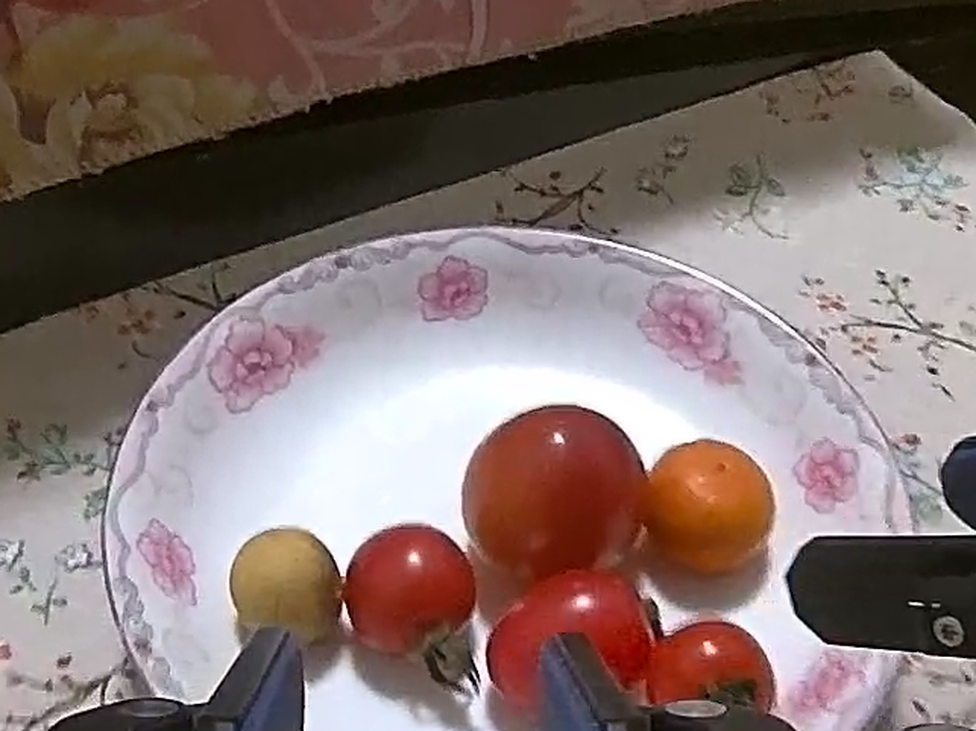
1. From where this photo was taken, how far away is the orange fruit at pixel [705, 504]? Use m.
It's roughly 0.254 m from the lens.
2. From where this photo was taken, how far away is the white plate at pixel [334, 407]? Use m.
It's roughly 0.299 m from the lens.
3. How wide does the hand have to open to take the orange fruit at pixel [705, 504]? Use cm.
Around 3.1 cm, I'd say.
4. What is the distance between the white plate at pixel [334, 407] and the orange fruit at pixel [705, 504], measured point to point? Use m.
I'd say 0.101 m.
